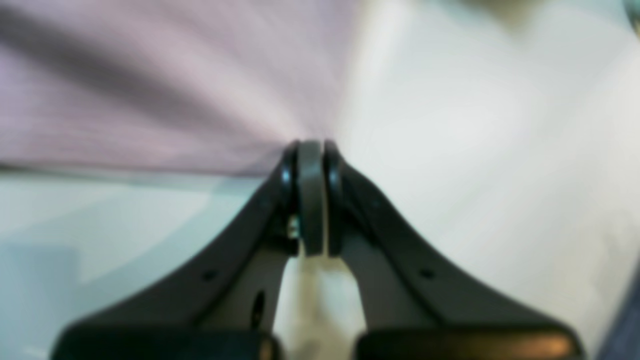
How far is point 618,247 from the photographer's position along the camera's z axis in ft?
0.66

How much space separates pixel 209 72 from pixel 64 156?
0.06 meters

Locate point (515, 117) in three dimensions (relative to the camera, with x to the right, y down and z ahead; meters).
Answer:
(0.106, -0.034, 0.148)

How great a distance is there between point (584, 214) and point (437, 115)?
0.456 ft

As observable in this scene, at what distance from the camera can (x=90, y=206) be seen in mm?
98

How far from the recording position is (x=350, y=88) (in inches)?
4.71

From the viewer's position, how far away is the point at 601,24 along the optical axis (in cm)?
15.9

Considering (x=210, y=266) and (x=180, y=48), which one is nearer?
(x=210, y=266)

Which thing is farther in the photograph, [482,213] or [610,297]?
[610,297]

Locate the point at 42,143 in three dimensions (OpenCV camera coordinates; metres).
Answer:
(-0.095, -0.012, 0.092)

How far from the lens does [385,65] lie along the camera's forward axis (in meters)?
0.12

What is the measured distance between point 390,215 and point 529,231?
0.465 feet

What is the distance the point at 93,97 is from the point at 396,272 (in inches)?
4.45

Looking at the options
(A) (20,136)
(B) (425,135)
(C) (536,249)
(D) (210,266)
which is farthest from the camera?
(C) (536,249)

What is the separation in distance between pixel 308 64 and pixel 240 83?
1.13 inches

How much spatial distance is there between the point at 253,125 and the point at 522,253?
0.577 feet

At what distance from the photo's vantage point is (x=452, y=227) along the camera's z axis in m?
0.15

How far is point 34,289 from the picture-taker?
96 millimetres

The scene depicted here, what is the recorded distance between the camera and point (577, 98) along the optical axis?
160 millimetres

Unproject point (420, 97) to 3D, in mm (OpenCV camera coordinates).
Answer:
(47, -39, 130)

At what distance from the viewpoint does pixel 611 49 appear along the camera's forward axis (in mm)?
163

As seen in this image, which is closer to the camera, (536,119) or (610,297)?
(536,119)

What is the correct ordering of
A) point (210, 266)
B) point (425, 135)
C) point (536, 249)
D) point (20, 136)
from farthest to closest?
point (536, 249)
point (425, 135)
point (20, 136)
point (210, 266)
